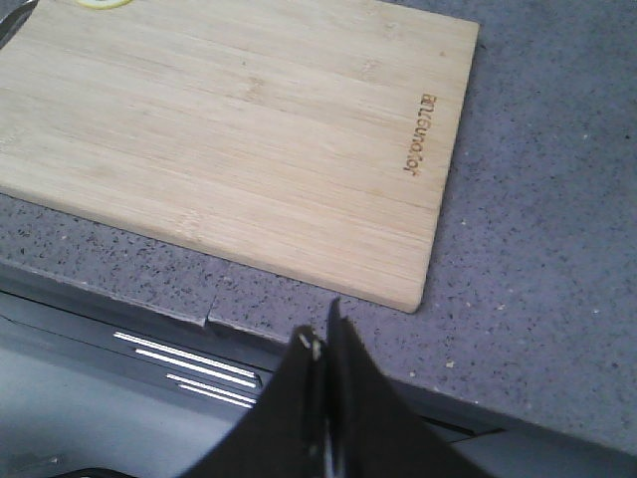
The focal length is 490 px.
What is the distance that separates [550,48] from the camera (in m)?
0.400

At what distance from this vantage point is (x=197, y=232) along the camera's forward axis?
29.3 centimetres

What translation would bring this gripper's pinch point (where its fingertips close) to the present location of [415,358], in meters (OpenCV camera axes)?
(0.054, 0.043, 0.164)

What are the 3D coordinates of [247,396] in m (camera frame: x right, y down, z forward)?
(-0.098, 0.245, 0.712)

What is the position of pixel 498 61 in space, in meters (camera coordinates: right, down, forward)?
(0.144, -0.131, 0.390)

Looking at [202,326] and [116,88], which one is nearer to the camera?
[202,326]

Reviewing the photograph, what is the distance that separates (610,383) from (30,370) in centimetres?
116.4

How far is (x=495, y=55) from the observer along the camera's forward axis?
1.292 ft

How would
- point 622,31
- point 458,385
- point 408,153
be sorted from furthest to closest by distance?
point 622,31
point 408,153
point 458,385

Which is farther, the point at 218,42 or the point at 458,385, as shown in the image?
the point at 218,42

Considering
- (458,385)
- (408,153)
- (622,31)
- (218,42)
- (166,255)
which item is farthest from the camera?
(622,31)

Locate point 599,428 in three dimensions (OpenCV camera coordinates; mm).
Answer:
(154, 109, 267)

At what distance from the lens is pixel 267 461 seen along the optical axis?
0.064 metres

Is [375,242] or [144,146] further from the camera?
[144,146]

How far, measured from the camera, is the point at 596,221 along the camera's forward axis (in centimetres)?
32.7

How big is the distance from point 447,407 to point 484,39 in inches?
11.33

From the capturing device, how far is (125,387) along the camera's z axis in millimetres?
1084

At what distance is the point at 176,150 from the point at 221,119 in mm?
38

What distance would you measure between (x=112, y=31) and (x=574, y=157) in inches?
13.64

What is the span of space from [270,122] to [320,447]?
0.880 ft

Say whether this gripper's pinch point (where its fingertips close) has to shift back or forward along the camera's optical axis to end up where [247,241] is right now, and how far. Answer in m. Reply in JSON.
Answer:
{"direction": "forward", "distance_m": 0.175}

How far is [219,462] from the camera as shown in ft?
0.211

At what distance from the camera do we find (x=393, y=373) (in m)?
0.276

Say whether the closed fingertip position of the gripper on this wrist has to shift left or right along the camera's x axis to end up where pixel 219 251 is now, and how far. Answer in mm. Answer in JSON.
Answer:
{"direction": "left", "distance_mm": 61}

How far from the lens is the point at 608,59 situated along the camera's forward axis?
0.397 m

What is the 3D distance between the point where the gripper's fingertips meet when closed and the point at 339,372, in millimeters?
27

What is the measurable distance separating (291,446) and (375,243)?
230 mm
